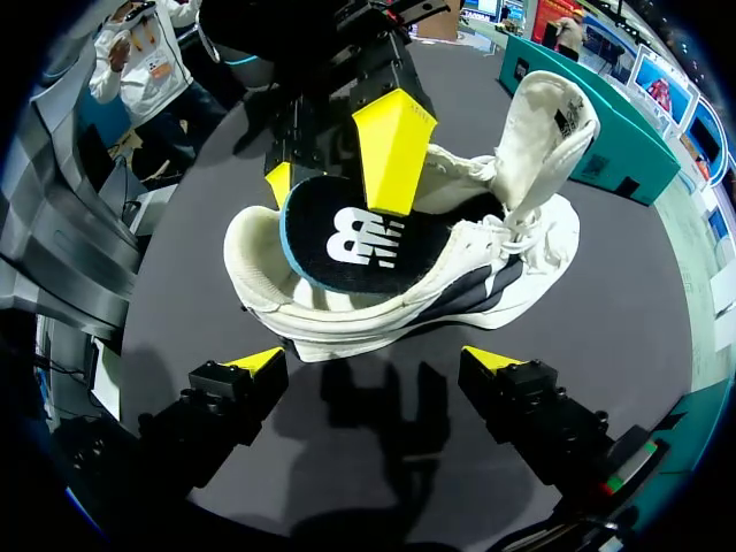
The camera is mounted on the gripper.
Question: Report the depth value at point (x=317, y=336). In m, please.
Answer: 0.124 m.

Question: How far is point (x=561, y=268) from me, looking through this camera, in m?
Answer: 0.159 m.

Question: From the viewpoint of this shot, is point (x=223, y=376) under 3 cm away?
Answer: No.

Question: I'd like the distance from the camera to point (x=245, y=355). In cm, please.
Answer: 18.4 cm.

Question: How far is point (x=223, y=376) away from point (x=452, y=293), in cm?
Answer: 11.0 cm.

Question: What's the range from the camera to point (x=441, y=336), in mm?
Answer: 186 mm.

